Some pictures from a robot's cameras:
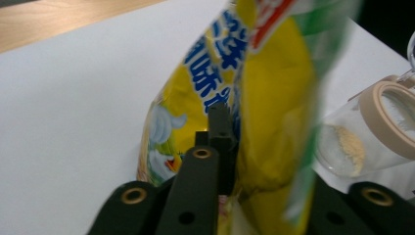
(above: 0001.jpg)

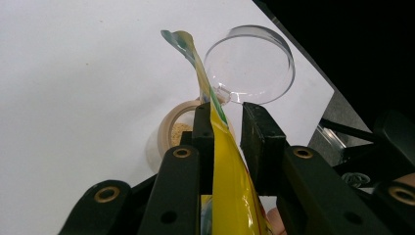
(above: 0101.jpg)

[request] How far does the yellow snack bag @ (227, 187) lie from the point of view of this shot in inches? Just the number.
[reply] 3.0
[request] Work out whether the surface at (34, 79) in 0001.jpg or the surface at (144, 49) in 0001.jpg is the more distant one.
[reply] surface at (144, 49) in 0001.jpg
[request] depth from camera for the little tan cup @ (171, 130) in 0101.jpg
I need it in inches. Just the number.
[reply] 7.9
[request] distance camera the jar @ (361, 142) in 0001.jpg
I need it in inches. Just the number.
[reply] 8.3
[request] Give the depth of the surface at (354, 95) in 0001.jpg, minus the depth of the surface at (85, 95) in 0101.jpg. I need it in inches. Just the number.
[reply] 3.1
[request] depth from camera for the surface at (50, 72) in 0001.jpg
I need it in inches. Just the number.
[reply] 8.7
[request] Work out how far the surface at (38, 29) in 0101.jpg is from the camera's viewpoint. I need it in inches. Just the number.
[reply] 10.3
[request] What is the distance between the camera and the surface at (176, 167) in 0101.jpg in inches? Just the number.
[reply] 2.6
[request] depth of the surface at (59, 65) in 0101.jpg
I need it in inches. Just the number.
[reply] 10.2
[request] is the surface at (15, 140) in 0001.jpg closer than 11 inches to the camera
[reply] Yes
